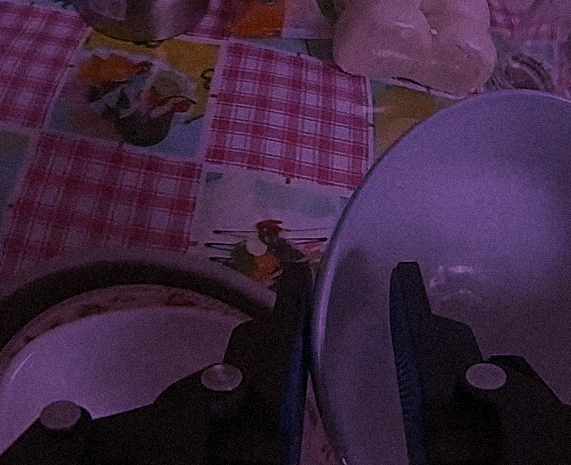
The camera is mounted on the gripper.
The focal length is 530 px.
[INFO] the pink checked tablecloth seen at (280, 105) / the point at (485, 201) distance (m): 0.28
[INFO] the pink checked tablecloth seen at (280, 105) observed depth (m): 0.40
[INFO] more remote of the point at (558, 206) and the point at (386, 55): point at (386, 55)
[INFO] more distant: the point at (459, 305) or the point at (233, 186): point at (233, 186)
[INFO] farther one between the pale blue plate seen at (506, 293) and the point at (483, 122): pale blue plate seen at (506, 293)
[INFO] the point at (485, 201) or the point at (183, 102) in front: point at (485, 201)
